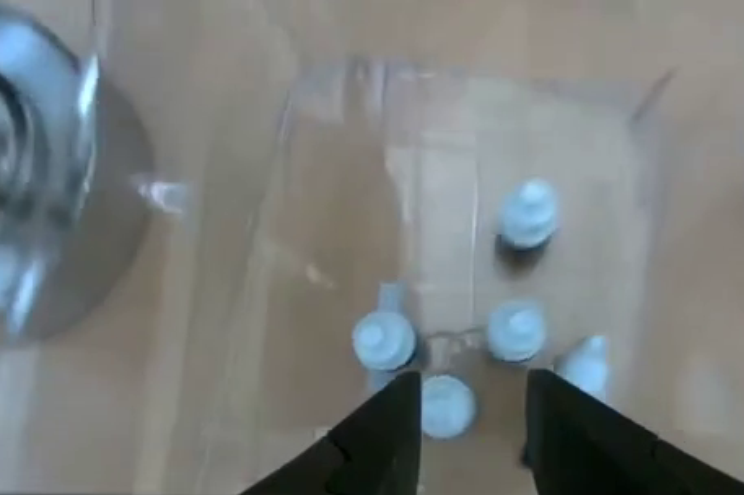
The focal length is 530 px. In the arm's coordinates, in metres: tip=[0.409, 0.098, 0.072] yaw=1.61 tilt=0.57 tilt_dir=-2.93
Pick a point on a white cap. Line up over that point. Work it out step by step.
White cap: pixel (443, 409)
Spot straight below the gripper: (481, 399)
Gap right in the picture: about -0.010 m
Gap up in the picture: about -0.004 m
Picture right, in the arm's axes = (cos(yaw), sin(yaw)) = (cos(1.61), sin(1.61)) = (-0.039, 0.999)
Picture up, in the arm's axes = (-sin(yaw), cos(yaw)) = (-0.999, -0.039)
Move = gap right * picture right + gap up * picture up = -0.010 * (-0.039, 0.999) + (-0.004) * (-0.999, -0.039) = (0.004, -0.010) m
New position = tip + move = (0.409, 0.098) + (0.004, -0.010) = (0.413, 0.088) m
Length of the move = sqrt(0.004^2 + (-0.010)^2) = 0.011 m
Lined up already (within 0.02 m)? 0.011 < 0.02, so yes
